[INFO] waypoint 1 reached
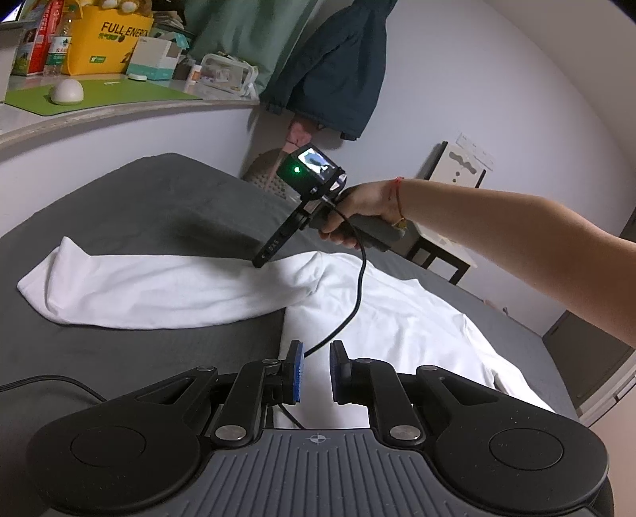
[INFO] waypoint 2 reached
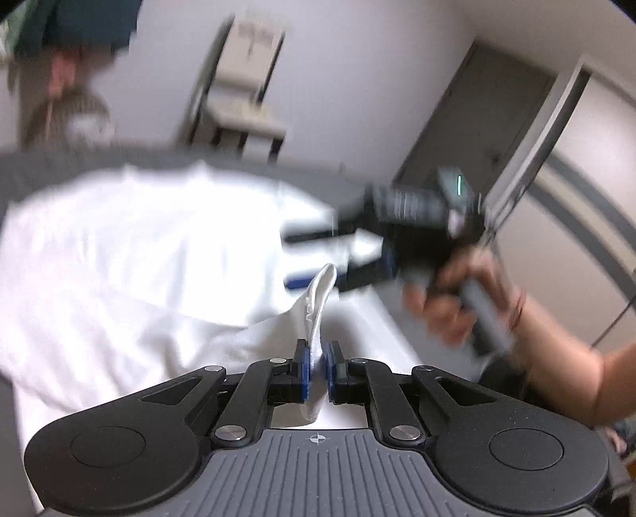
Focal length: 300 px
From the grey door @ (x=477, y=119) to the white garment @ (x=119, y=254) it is 278.7 cm.
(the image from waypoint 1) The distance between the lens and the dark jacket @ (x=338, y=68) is 111.5 cm.
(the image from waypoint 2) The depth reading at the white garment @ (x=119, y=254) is 25.1 cm.
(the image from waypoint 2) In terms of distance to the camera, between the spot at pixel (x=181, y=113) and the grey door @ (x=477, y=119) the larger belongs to the grey door @ (x=477, y=119).
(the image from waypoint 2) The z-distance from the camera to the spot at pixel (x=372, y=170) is 250.6 cm.
